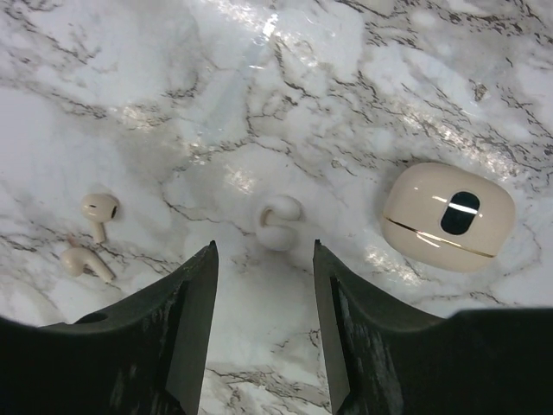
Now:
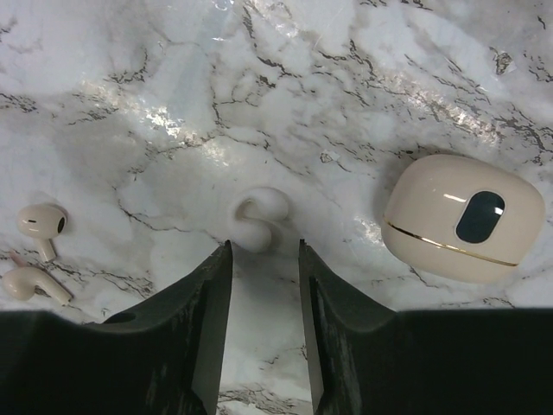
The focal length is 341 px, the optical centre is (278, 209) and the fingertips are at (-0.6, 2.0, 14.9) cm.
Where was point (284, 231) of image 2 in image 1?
[299, 227]
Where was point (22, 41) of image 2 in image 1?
[102, 64]
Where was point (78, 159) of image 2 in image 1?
[134, 158]
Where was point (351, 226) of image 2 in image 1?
[356, 223]
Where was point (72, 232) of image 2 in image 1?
[121, 219]
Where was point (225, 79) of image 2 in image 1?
[258, 98]
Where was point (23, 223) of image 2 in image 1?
[85, 208]
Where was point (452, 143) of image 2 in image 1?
[440, 155]
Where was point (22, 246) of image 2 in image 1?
[78, 230]
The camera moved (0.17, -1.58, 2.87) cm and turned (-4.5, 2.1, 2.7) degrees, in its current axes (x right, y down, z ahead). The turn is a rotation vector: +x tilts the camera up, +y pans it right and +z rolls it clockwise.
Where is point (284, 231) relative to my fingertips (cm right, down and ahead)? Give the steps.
In image 1: (299, 227)
Lens distortion: small
Without the rotation = (299, 227) rotated by (4.5, -2.1, -2.7) degrees = (287, 199)
Parallax in y = 199 − 231 = -32 px
Pixels from centre = 199 − 209 = -10 px
Depth = (focal length × move down − pixels from centre × move ahead) ÷ parallax = (341 × (-1.58) − (-10) × 2.87) ÷ (-32) = (-538.78 − (-28.7)) ÷ (-32) = -510.08 ÷ (-32) = 15.9 cm
Right of the camera = (x − centre x) × depth ÷ focal length = (284 − 278) × 15.9 ÷ 341 = 0.3 cm
Down from the camera = (y − centre y) × depth ÷ focal length = (231 − 209) × 15.9 ÷ 341 = 1.0 cm
Offset = (right, down, depth) − fingertips = (0.3, 1.0, 15.9) − (-0.6, 2.0, 14.9) = (0.9, -1.0, 1.0) cm
Between the fingers? maybe
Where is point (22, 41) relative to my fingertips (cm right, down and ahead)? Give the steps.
In image 1: (102, 64)
Lens distortion: small
Without the rotation = (102, 64) rotated by (4.5, -2.1, -2.7) degrees = (71, 37)
Parallax in x = 71 − 22 = 49 px
Pixels from centre = 71 − 278 = -207 px
Depth = (focal length × move right − pixels from centre × move ahead) ÷ parallax = (341 × 0.17 − (-207) × 2.87) ÷ 49 = (57.97 − (-594.09)) ÷ 49 = 652.06 ÷ 49 = 13.3 cm
Right of the camera ≈ -10.2 cm
Down from the camera ≈ -6.6 cm
Offset = (right, down, depth) − fingertips = (-10.2, -6.6, 13.3) − (-0.6, 2.0, 14.9) = (-9.6, -8.6, -1.6) cm
Between the fingers? no
